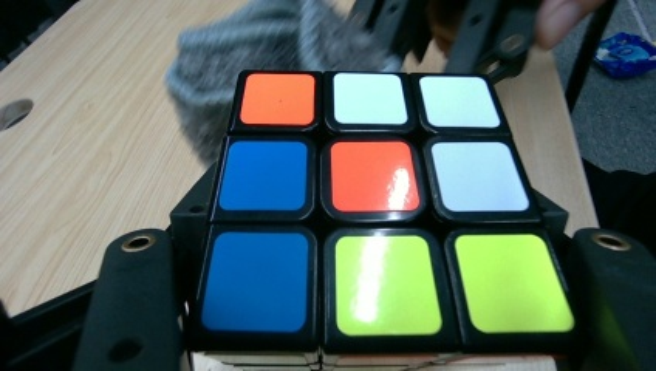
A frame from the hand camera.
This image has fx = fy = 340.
Prompt: how far is it pixel [294, 108] to pixel [75, 138]
In centimeters, please. No need to be exact. Return JSON.
Response: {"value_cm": 32}

Prompt: Which of pixel [542, 14] and the cube at pixel [372, 209] is the camera farther from? Return JSON.
Response: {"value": "pixel [542, 14]"}

Prompt: So how far away from us is pixel [98, 132] in this picture (centimeters)? No need to be exact. Return JSON.
Response: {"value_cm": 31}

Prompt: Looking at this photo, would you say pixel [607, 70] is nearer to the camera than pixel [294, 108]? Return JSON.
Response: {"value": false}

Prompt: Looking at this photo, would you say pixel [228, 166] is nearer to the camera than pixel [75, 138]? Return JSON.
Response: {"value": true}

